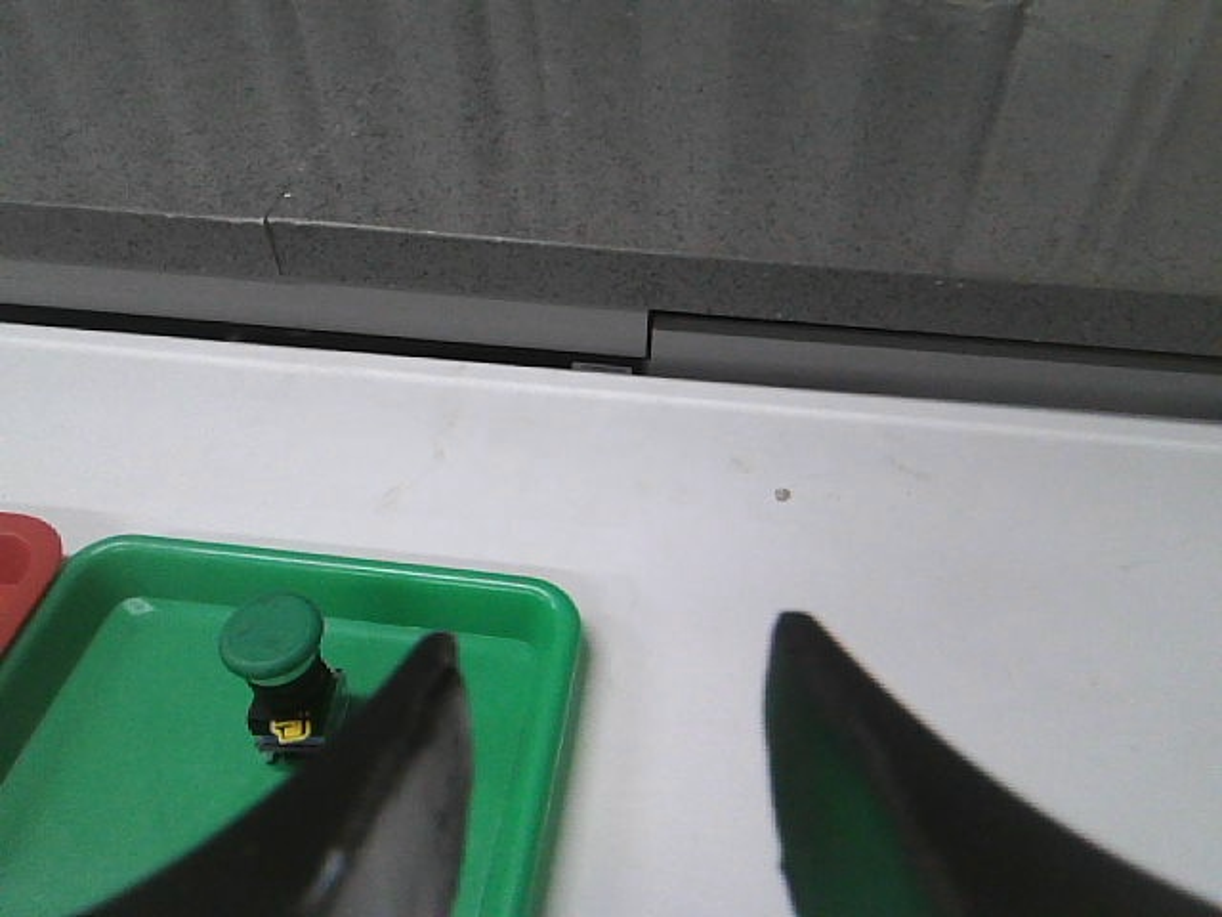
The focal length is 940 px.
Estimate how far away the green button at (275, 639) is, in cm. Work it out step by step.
Actual size ≈ 3.7 cm
Endpoints: (220, 639), (319, 639)
Size in pixels = 319 − 220 = 99 px
Distance from the camera = focal length × actual size / size in pixels = 940 × 3.7 / 99 = 35.1 cm
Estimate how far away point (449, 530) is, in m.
0.503
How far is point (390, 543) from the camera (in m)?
0.494
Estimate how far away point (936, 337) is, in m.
0.576
